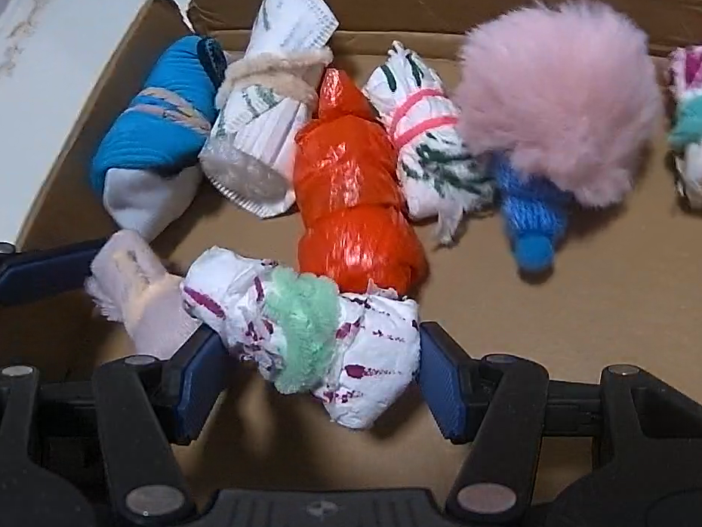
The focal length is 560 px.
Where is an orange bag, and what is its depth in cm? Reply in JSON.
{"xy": [359, 238], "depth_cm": 17.0}
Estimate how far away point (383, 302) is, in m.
0.128
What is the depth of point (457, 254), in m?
0.185
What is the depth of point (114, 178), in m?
0.205
